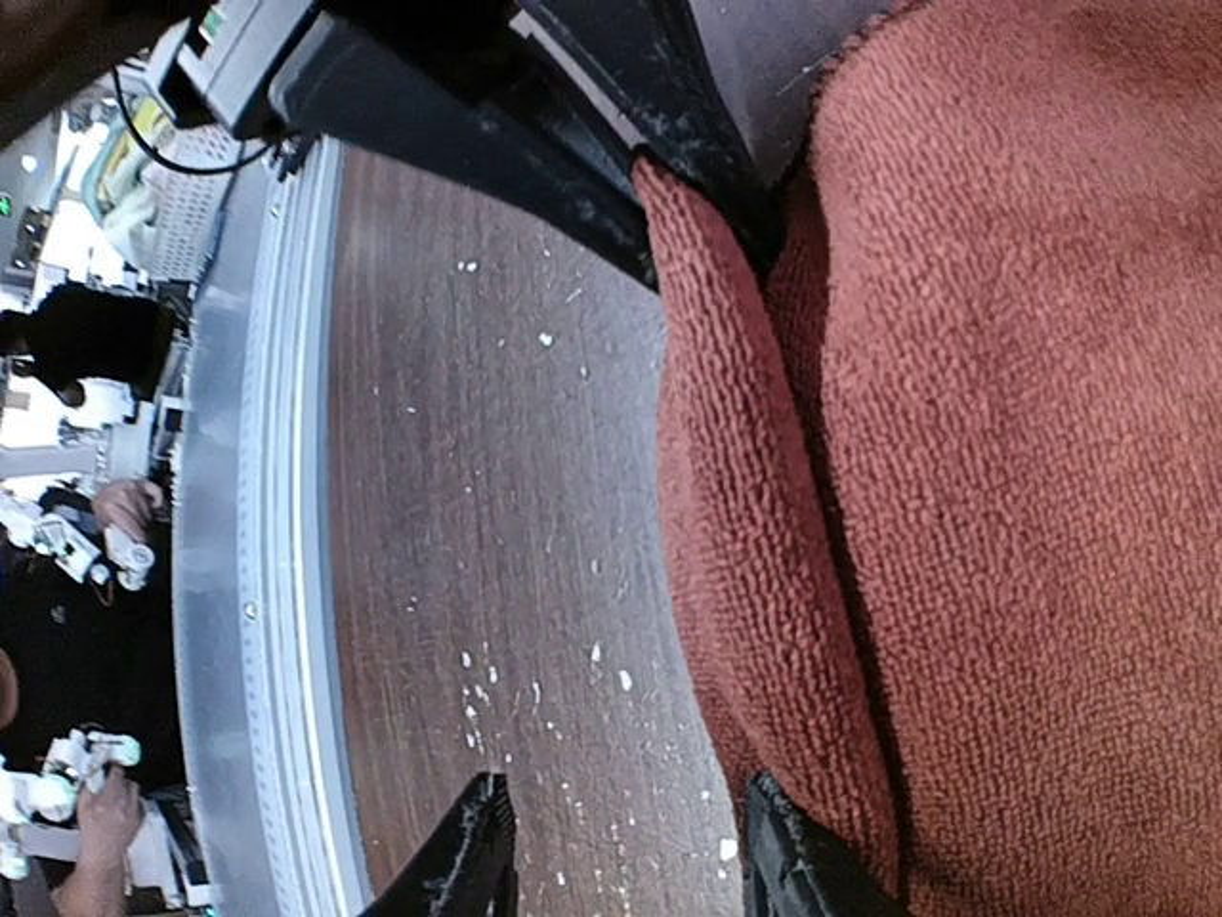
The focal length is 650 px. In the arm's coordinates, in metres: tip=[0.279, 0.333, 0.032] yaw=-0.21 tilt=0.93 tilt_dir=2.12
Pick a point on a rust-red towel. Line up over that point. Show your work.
Rust-red towel: at (940, 472)
Where the gripper would land: (716, 769)
Error right in the picture ≈ 0.049 m
Error up in the picture ≈ 0.046 m
Picture right, in the arm's axes = (cos(yaw), sin(yaw)) = (cos(-0.21), sin(-0.21)) = (0.978, -0.208)
Picture up, in the arm's axes = (-sin(yaw), cos(yaw)) = (0.208, 0.978)
Move = error right · picture right + error up · picture up = 0.049 · (0.978, -0.208) + 0.046 · (0.208, 0.978) = (0.057, 0.035) m
New position = tip + move = (0.279, 0.333) + (0.057, 0.035) = (0.336, 0.368) m
Distance to move = √(0.057² + 0.035²) = 0.067 m
Lined up already (within 0.02 m)? 0.067 ≥ 0.02, so no
